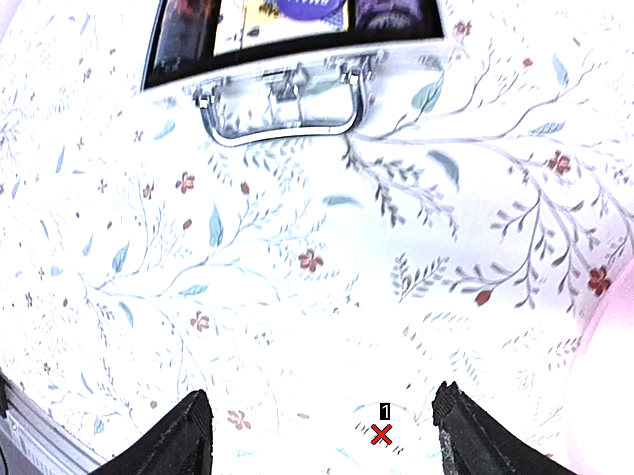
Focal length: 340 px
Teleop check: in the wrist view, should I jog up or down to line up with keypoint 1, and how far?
10.1 centimeters down.
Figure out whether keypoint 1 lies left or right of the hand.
Right.
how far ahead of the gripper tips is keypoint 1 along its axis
5.0 centimeters.
